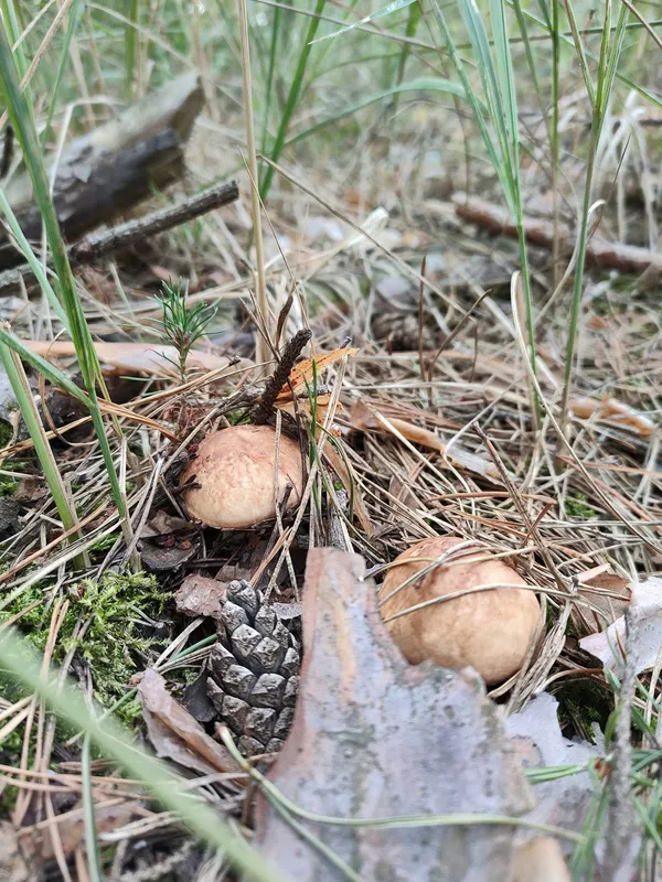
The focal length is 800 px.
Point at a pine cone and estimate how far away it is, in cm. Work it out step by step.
Location: (253, 670)
Edges: (246, 582), (262, 752)
Size in the image = √((262 - 246)² + (752 - 582)²) = 171 px
True size ≈ 4.6 cm
Distance = focal length · true size / size in the image = 800 · 4.6 / 171 = 21.5 cm
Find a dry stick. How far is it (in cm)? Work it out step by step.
Location: (279, 378)
Edges: (255, 425), (305, 330)
Size in the image = √((305 - 255)² + (425 - 330)²) = 107 px
True size ≈ 3.4 cm
Distance = focal length · true size / size in the image = 800 · 3.4 / 107 = 25.4 cm
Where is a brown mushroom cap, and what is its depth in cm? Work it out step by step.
Location: (463, 616)
Edges: (386, 573), (530, 645)
Size in the image = √((530 - 386)² + (645 - 573)²) = 161 px
True size ≈ 4.3 cm
Distance = focal length · true size / size in the image = 800 · 4.3 / 161 = 21.4 cm
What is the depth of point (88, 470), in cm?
27.2
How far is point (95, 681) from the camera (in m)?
0.218
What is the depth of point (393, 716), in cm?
19.5
